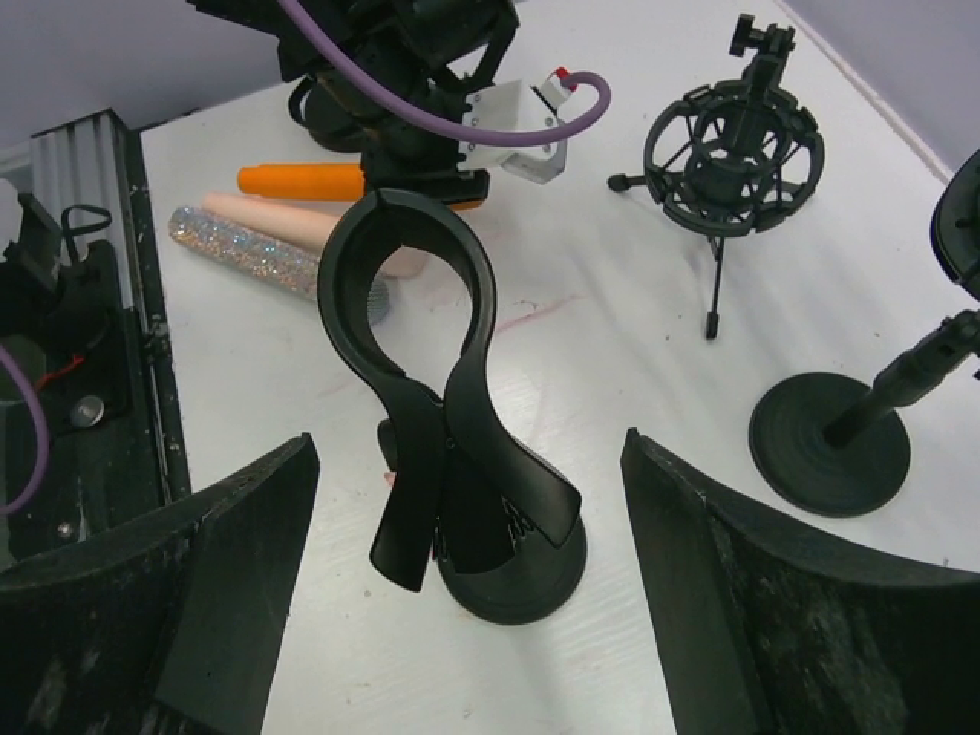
To decrease the gap between the microphone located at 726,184 and the clip by moving only the microphone, do I sweep it left or right in the image? left
On a slide of this picture viewed from its reverse side, which way from the microphone is the clip, left or right? right
Would the black stand located at 829,440 have to move rightward in the picture to reach its centre? no
